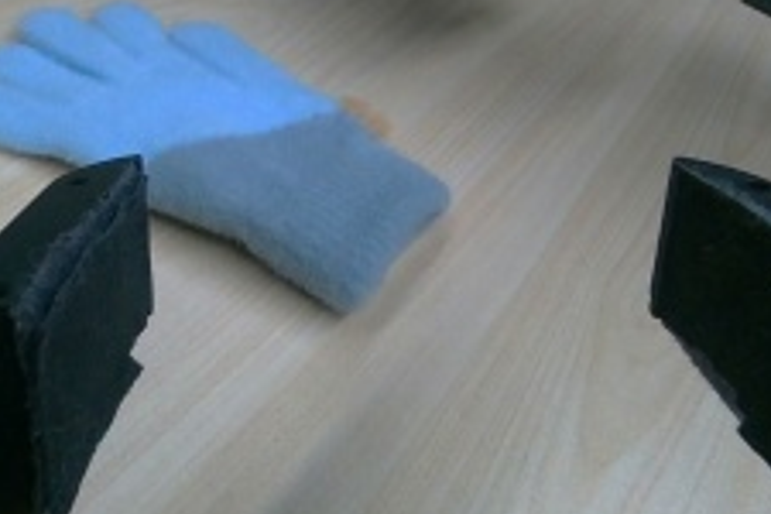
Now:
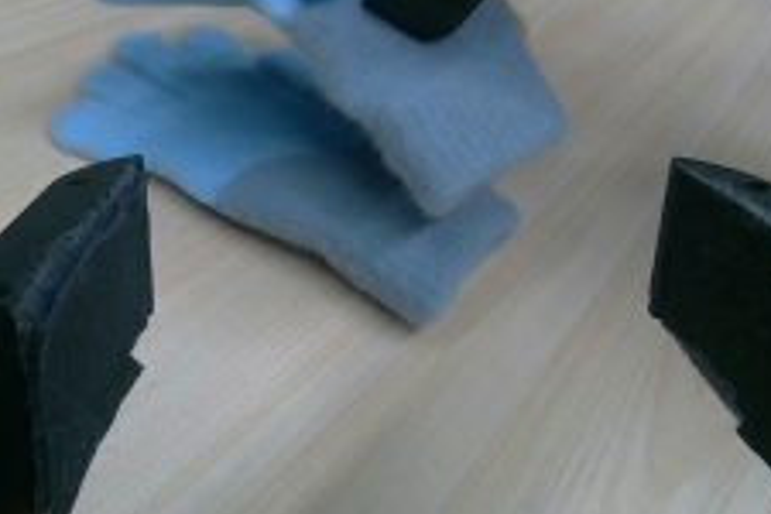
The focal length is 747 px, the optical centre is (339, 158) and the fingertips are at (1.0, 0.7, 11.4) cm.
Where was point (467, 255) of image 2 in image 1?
[395, 237]
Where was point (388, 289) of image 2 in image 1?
[312, 275]
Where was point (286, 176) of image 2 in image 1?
[205, 160]
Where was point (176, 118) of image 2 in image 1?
[89, 101]
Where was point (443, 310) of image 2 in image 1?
[371, 295]
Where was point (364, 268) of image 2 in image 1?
[287, 255]
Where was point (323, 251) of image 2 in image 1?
[244, 238]
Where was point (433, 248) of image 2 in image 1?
[358, 231]
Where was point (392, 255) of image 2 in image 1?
[316, 239]
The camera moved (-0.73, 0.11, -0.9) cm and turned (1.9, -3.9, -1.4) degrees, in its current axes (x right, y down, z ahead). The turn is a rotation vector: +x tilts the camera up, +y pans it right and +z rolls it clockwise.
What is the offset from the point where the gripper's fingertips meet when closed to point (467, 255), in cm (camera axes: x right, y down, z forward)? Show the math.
In image 1: (395, 237)
Lens distortion: small
Without the rotation = (395, 237) rotated by (-1.9, 3.9, 1.4) degrees = (445, 265)
Disparity in x = 445 - 467 = -22 px
Pixels from centre = 445 - 339 = 106 px
Depth = (focal length · move right - pixels from centre · move ahead) / disparity = (747 · (-0.73) - 106 · (-0.9)) / (-22) = (-545.31 - (-95.4)) / (-22) = -449.91 / (-22) = 20.5 cm
Right of the camera = (x - centre x) · depth / focal length = (467 - 339) · 20.5 / 747 = 3.5 cm
Down from the camera = (y - centre y) · depth / focal length = (255 - 158) · 20.5 / 747 = 2.7 cm
Offset = (right, down, depth) - fingertips = (3.5, 2.7, 20.5) - (1.0, 0.7, 11.4) = (2.5, 2.0, 9.1) cm
If I closed now, would that point be between the fingertips? no
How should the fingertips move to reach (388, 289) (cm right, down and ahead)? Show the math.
In image 1: (312, 275)
Lens distortion: small
Without the rotation = (312, 275) rotated by (-1.9, 3.9, 1.4) degrees = (360, 300)
Disparity in x = 360 - 388 = -28 px
Pixels from centre = 360 - 339 = 21 px
Depth = (focal length · move right - pixels from centre · move ahead) / disparity = (747 · (-0.73) - 21 · (-0.9)) / (-28) = (-545.31 - (-18.9)) / (-28) = -526.41 / (-28) = 18.8 cm
Right of the camera = (x - centre x) · depth / focal length = (388 - 339) · 18.8 / 747 = 1.2 cm
Down from the camera = (y - centre y) · depth / focal length = (289 - 158) · 18.8 / 747 = 3.3 cm
Offset = (right, down, depth) - fingertips = (1.2, 3.3, 18.8) - (1.0, 0.7, 11.4) = (0.2, 2.6, 7.4) cm
If I closed now, would that point be between the fingertips? no
